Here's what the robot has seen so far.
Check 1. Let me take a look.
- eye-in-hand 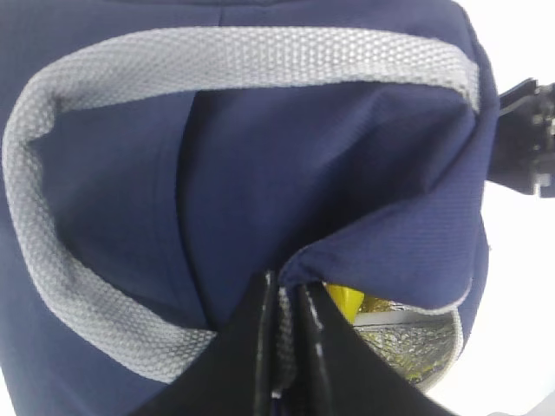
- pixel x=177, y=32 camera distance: 0.114 metres.
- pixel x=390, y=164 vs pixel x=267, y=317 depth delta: 0.034 metres.
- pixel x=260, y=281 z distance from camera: 0.109 metres.
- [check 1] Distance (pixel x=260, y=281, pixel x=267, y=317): 0.018 metres.
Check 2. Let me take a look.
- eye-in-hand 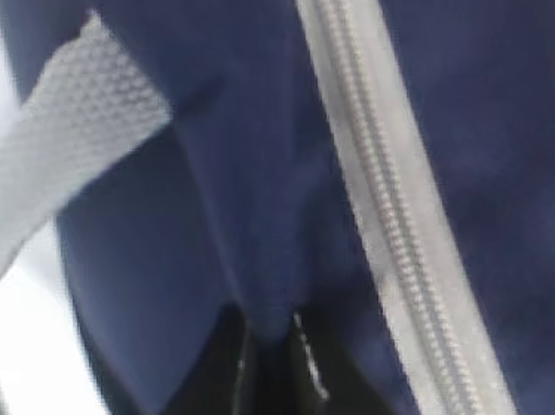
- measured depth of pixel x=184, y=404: 0.087 metres.
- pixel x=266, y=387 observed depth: 0.102 metres.
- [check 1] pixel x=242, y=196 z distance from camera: 0.124 metres.
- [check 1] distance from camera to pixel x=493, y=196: 0.496 metres.
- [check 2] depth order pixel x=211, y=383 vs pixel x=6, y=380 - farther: Pixel x=6, y=380.
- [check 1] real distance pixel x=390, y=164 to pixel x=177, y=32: 0.070 metres.
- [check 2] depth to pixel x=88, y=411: 0.316 metres.
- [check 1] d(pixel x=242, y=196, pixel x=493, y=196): 0.453 metres.
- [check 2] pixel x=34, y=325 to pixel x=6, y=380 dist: 0.025 metres.
